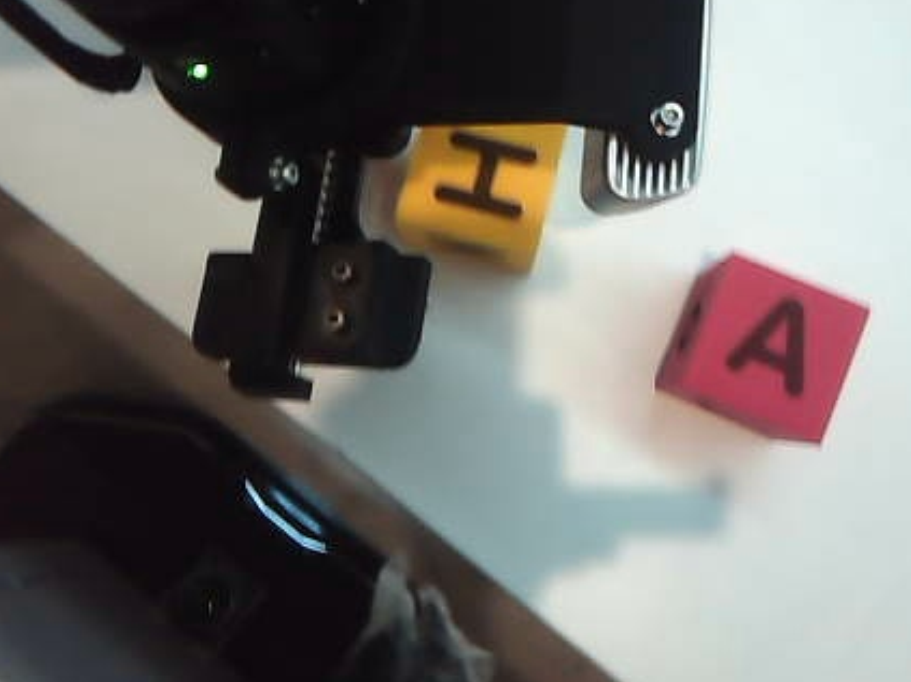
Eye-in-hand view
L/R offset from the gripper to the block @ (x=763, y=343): 9.1 cm right
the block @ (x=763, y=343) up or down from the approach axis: down
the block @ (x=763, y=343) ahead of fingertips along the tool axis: 20.2 cm
